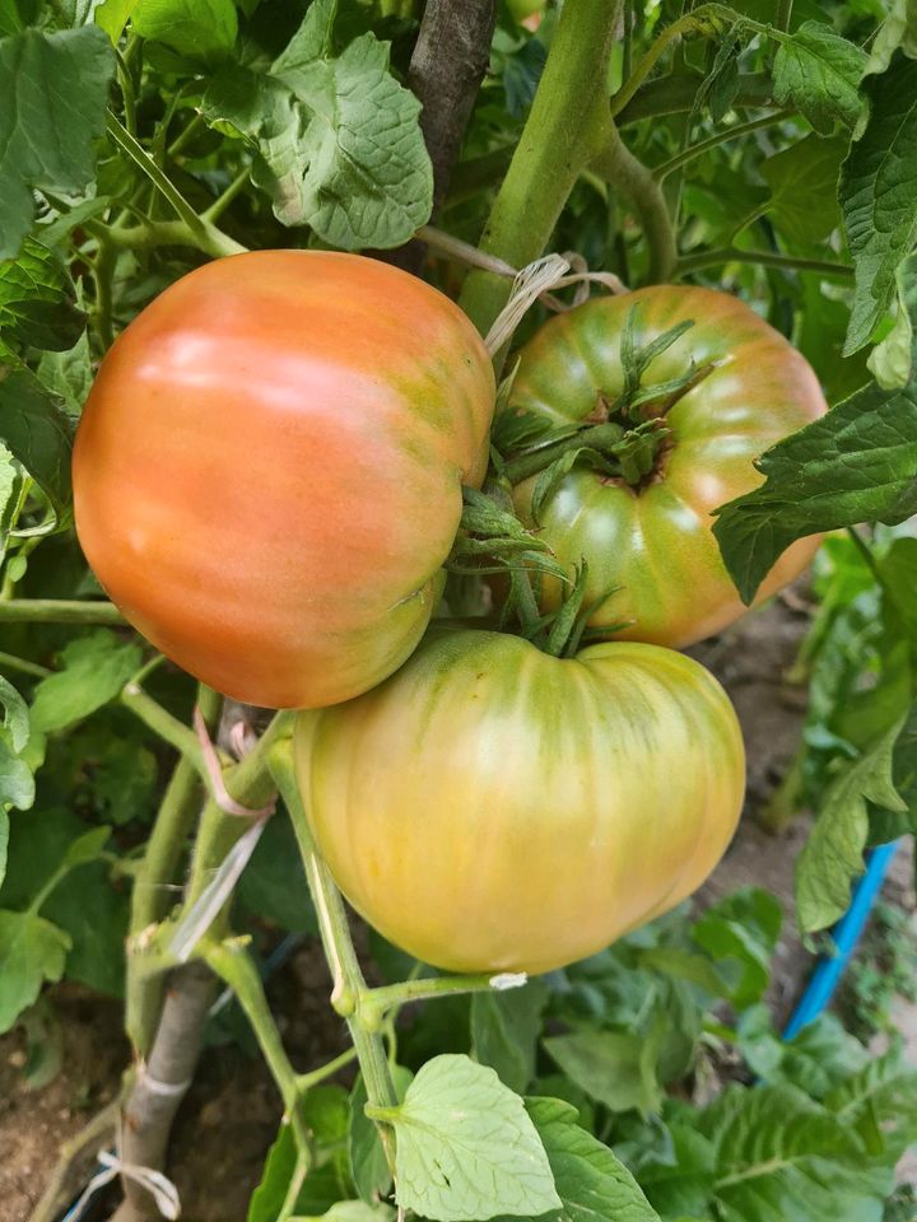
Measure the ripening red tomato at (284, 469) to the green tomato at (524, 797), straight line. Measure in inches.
3.4 inches
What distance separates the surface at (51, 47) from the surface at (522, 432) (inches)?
It's about 5.3 inches.
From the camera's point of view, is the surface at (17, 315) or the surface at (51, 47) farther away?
The surface at (17, 315) is farther.
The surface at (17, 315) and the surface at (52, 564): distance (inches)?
Roughly 6.3 inches in a straight line.
